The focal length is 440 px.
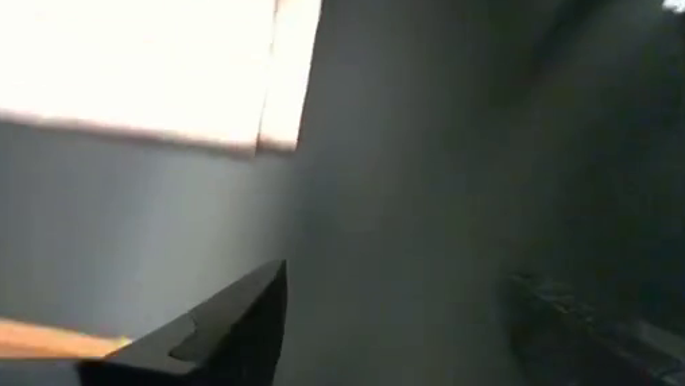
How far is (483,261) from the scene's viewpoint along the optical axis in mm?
257

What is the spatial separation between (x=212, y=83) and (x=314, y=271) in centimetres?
12.7

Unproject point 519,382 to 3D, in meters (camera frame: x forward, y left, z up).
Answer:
(0.233, -0.096, -0.103)

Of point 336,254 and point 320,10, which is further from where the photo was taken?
point 320,10

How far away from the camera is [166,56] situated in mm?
261

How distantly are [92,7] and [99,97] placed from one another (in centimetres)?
6.5

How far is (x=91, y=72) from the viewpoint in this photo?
246 mm

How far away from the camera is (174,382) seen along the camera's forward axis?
53mm

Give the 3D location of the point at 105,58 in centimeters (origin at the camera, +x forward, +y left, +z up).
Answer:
(25.1, 13.6, 7.7)

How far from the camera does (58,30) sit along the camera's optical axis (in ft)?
0.83

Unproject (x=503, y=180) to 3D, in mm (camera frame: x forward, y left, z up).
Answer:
(283, -104, 8)

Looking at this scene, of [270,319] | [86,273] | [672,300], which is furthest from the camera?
[672,300]

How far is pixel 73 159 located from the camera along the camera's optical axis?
22.9 cm

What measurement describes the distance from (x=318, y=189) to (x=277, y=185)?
0.079 feet

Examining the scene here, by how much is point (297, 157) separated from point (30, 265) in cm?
14.4

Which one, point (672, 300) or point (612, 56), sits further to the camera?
point (612, 56)

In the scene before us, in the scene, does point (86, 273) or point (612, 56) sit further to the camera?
point (612, 56)

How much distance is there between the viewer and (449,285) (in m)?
0.25

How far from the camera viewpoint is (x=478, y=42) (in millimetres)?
328

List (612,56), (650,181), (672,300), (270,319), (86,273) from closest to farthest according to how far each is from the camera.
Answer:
(270,319), (86,273), (672,300), (650,181), (612,56)

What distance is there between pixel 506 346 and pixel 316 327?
4.22 inches

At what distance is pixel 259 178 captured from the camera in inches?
9.73

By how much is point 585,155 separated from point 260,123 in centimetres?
22.6
